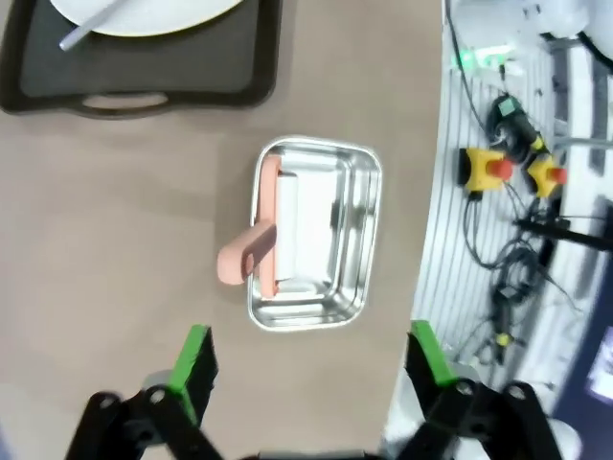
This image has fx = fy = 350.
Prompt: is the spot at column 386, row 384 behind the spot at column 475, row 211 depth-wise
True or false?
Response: False

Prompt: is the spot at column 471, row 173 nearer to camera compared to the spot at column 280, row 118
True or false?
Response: False

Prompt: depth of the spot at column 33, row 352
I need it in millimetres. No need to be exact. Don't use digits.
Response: Two hundred ninety-five millimetres

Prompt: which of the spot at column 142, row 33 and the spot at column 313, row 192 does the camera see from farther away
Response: The spot at column 313, row 192

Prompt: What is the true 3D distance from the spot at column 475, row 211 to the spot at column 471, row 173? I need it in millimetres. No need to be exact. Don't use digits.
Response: Eighty-seven millimetres

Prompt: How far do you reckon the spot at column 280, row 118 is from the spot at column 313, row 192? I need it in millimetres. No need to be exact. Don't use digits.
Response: Eighty-seven millimetres

